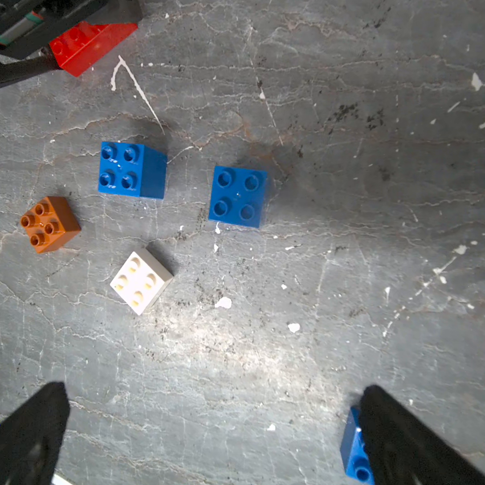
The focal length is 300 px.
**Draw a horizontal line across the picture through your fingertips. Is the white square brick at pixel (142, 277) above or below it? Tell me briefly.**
The white square brick at pixel (142, 277) appears above the fingertips in the picture.

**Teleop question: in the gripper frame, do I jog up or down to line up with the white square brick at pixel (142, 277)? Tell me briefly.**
It's down.

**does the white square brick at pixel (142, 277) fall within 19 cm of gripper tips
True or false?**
true

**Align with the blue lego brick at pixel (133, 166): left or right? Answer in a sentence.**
In this image, the blue lego brick at pixel (133, 166) sits on the gripper's left.

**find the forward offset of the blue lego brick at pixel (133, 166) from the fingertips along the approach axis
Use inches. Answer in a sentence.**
The along-axis distance from the fingertips to the blue lego brick at pixel (133, 166) works out to 5.0 in.

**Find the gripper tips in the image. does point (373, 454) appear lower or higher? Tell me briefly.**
Point (373, 454) is lower in the image.

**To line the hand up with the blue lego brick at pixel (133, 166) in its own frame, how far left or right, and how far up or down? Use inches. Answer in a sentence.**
It's 2.2 in to the left and 1.3 in up in the gripper's frame.

